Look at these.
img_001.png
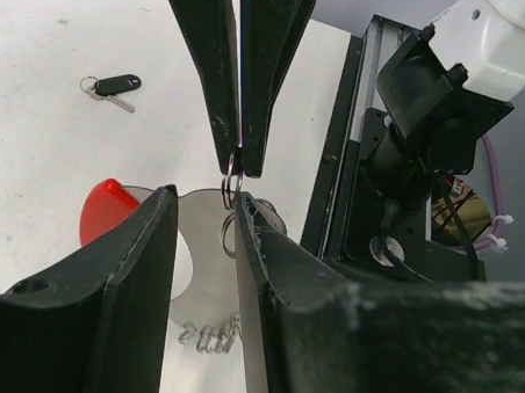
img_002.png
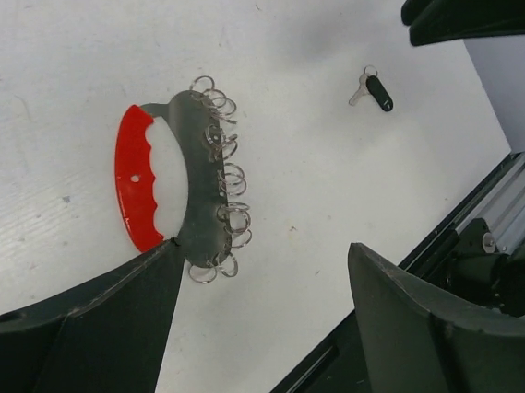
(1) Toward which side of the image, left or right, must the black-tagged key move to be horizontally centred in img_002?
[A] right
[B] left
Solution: B
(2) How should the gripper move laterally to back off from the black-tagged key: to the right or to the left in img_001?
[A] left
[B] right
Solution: B
